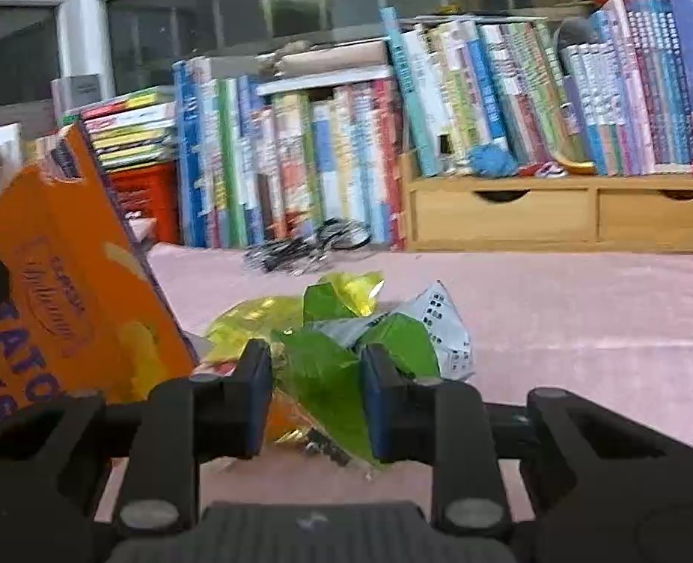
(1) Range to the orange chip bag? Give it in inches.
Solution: 7.5 inches
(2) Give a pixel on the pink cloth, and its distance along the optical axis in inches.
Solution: 620,335, 17.0 inches
